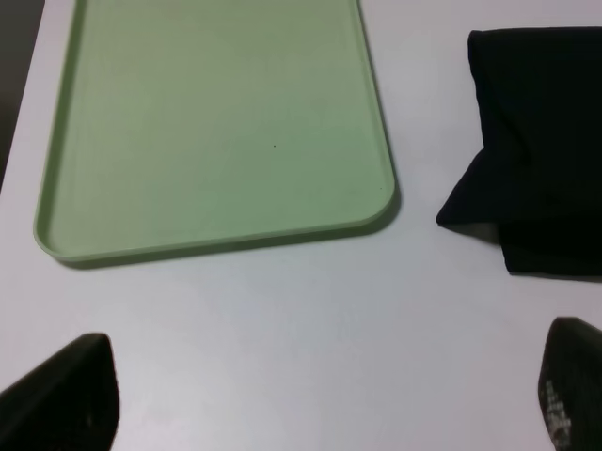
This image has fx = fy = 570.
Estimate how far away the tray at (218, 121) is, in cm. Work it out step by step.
Real span ~ 26.5 cm
Opposite edges: (54, 131), (383, 131)
Apparent span = 383 - 54 = 329 px
Depth = focal length * real span / apparent span = 570 * 26.5 / 329 = 45.9 cm
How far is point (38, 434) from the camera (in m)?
0.08
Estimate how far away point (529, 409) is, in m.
0.10
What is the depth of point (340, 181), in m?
0.42
